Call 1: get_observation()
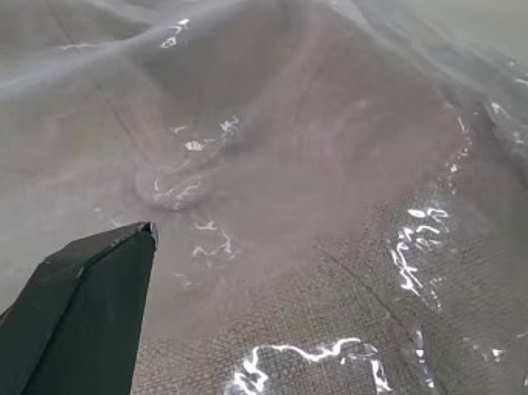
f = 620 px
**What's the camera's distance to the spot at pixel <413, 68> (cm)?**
About 22.6 cm.

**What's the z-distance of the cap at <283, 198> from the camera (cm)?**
About 18.5 cm.

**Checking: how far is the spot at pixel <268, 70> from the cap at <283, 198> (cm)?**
About 5.5 cm.

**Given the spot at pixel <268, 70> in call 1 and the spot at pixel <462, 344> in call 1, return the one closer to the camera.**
The spot at pixel <462, 344> in call 1.

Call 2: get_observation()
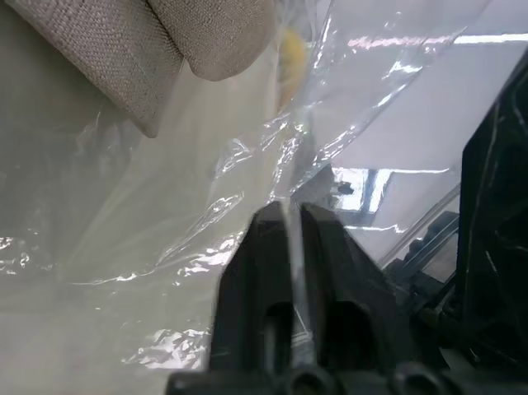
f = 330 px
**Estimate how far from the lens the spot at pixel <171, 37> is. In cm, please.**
About 9.7 cm.

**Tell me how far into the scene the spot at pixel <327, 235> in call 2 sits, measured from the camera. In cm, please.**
About 7.3 cm.

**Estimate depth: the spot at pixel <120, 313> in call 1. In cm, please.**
About 8.6 cm.

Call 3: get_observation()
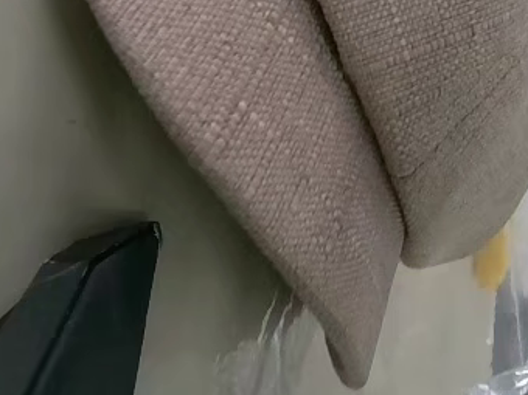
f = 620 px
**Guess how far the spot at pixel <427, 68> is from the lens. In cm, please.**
About 9.3 cm.

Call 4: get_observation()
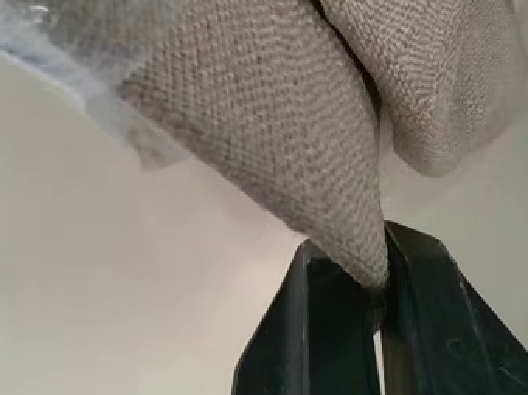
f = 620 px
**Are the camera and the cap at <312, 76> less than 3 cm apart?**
No.

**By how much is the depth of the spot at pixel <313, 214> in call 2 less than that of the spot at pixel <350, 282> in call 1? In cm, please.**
7.9 cm.

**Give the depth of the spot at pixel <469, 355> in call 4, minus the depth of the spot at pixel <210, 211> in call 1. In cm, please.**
-11.5 cm.

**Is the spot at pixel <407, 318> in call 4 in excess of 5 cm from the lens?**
Yes.

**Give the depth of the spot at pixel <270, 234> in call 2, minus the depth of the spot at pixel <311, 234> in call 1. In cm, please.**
-9.6 cm.

